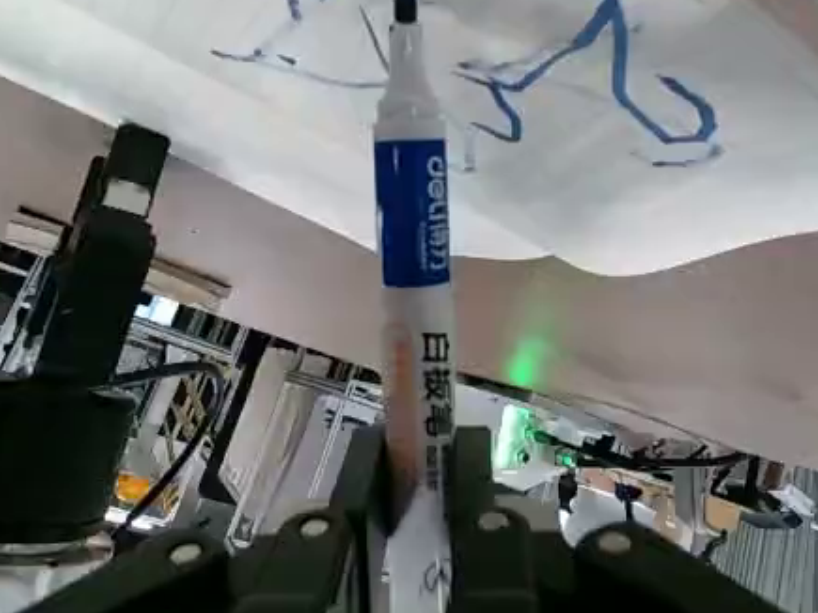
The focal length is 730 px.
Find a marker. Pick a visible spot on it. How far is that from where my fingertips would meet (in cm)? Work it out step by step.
Where the fingertips would meet: pixel (427, 455), depth ≈ 15.6 cm
Marker: pixel (409, 132), depth ≈ 13.3 cm
Ahead = object depth - fingertip depth = 13.3 - 15.6 = -2.3 cm
Right of the fingertips ≈ -0.2 cm
Down from the fingertips ≈ -6.7 cm
Straight-line distance = sqrt(ahead^2 + right^2 + down^2) = sqrt((-2.3)^2 + (-0.2)^2 + (-6.7)^2) = 7.1 cm
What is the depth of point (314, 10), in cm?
15.4
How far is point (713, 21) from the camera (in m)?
0.122
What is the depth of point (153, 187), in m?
0.310
